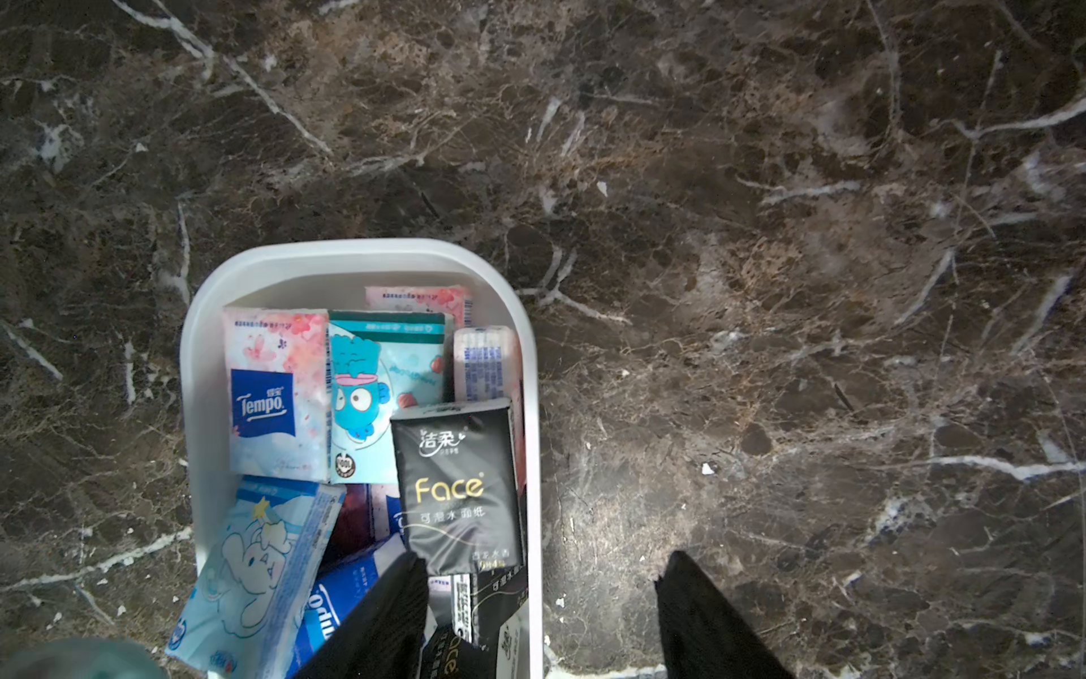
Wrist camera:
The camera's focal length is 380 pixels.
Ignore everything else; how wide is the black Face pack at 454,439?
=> About 4.6 cm.
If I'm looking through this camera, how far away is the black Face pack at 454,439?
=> About 14.9 cm.
